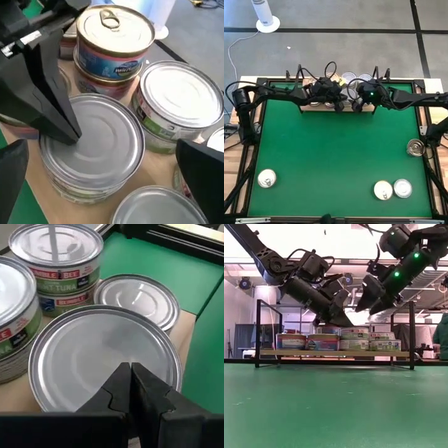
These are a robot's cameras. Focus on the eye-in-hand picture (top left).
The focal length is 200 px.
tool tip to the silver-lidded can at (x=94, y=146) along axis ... 0.044 metres
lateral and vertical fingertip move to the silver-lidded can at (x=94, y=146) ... 0.003 metres left, 0.025 metres down
